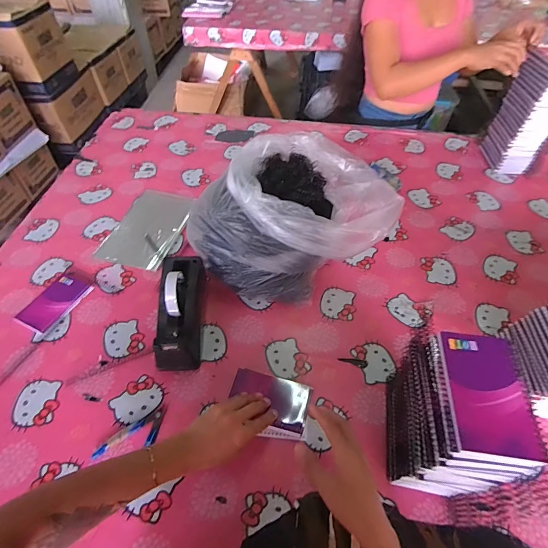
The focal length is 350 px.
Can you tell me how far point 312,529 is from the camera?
509mm

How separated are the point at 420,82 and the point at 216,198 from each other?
68.6 cm

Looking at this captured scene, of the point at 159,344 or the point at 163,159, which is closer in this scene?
the point at 159,344

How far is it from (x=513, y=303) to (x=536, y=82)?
59.1cm

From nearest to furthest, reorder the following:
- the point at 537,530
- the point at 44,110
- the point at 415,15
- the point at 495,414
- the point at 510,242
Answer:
the point at 495,414
the point at 537,530
the point at 510,242
the point at 415,15
the point at 44,110

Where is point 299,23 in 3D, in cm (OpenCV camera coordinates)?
(14.7, -144.4, 200.6)

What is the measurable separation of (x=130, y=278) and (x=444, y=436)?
0.674m

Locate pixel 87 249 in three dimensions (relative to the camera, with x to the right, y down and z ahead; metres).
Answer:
(-0.449, -0.058, 0.844)

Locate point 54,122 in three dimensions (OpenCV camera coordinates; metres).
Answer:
(-1.473, -1.018, 2.346)

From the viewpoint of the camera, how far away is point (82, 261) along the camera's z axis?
0.820 metres

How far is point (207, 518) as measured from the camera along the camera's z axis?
1.695 feet

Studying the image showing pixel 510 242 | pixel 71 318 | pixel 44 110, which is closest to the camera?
pixel 71 318

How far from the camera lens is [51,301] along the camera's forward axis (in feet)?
2.456

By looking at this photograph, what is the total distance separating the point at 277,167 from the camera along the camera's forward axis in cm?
72.1

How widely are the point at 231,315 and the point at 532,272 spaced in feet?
2.273

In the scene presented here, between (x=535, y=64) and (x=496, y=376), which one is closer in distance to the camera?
(x=496, y=376)

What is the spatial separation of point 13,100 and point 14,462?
2.196m

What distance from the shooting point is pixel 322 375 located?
0.650 metres

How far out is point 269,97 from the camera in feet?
7.010

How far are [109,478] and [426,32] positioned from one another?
129.8 cm

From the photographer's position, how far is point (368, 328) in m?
0.714

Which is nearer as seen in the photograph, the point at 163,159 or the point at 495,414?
the point at 495,414

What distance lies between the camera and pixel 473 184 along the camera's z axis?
1015mm
